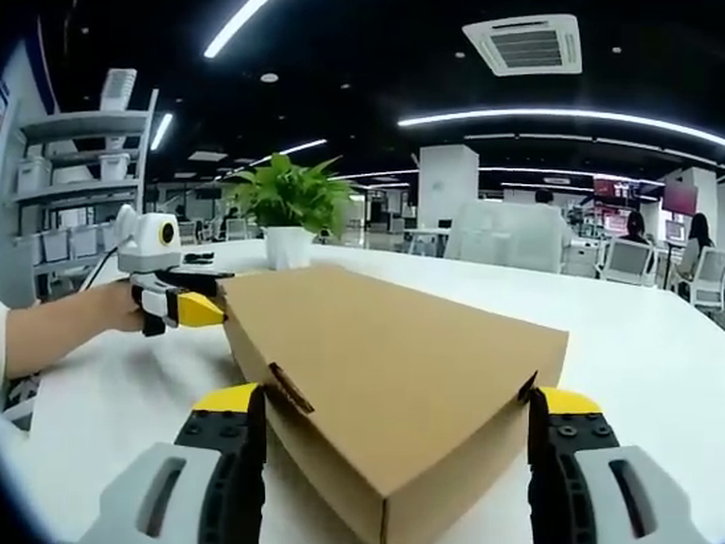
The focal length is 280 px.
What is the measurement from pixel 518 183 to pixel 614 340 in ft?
18.34

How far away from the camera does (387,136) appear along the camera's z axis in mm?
4607

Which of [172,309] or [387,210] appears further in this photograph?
[387,210]

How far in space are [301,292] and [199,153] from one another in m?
6.00

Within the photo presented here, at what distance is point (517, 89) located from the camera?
2400 mm

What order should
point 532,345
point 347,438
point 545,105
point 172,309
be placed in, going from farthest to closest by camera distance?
point 545,105 → point 172,309 → point 532,345 → point 347,438

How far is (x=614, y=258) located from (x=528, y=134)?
3192 mm

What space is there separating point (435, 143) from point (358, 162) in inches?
60.58

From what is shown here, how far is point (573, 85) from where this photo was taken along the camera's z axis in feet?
6.23

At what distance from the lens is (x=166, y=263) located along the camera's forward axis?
26.5 centimetres

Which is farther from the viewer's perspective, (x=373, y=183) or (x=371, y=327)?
(x=373, y=183)

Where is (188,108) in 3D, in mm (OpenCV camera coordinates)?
(-2620, -2347, 2977)

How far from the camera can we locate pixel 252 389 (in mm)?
102

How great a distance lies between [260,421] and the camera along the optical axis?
9.4 centimetres

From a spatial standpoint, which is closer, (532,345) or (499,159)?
(532,345)

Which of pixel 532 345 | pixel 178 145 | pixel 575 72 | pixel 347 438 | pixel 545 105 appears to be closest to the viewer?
pixel 347 438

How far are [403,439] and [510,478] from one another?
0.437ft

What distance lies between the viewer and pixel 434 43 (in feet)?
6.27

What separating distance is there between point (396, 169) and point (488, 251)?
175.99 inches

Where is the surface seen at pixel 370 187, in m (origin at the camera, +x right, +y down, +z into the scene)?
(0.141, -1.613, 5.195)

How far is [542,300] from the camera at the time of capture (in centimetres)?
51.0

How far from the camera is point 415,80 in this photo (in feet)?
8.79

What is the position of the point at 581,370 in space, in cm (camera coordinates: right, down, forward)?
(25.1, 11.9, 23.6)
